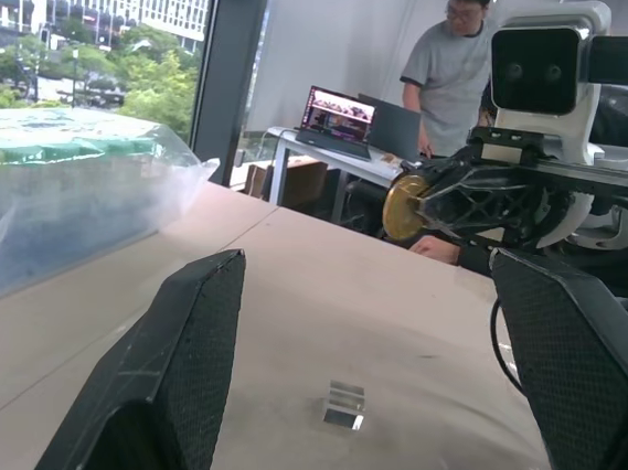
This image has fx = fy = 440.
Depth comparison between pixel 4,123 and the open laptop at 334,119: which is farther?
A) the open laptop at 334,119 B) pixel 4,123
A)
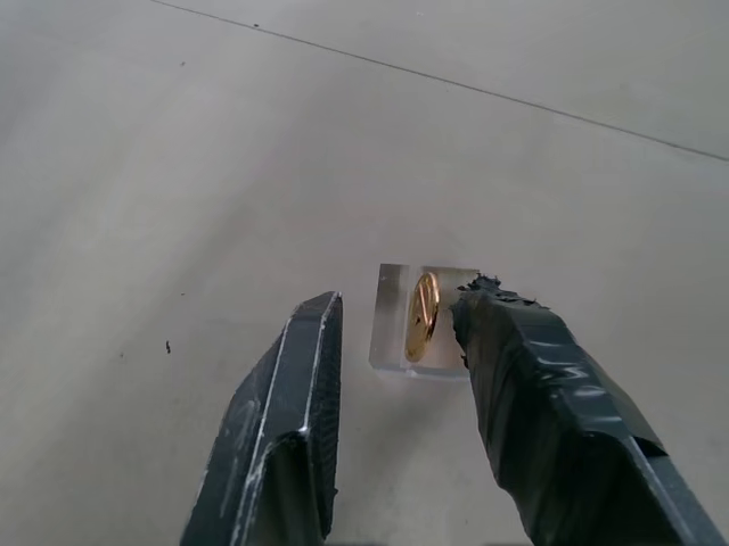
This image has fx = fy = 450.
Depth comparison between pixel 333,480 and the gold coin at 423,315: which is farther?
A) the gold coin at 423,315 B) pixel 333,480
A)
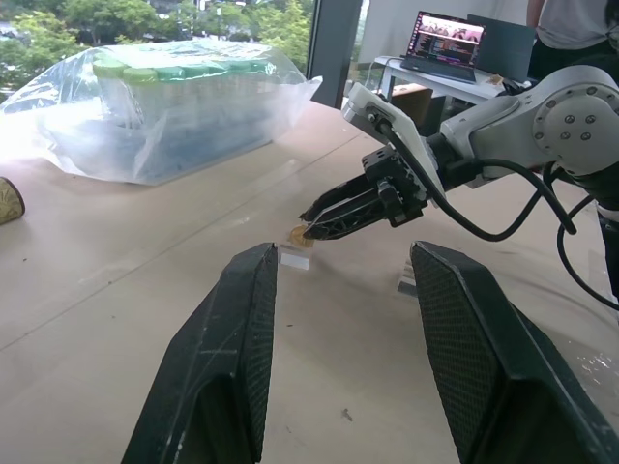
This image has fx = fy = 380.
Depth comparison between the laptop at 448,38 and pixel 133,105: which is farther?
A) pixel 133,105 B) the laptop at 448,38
B)
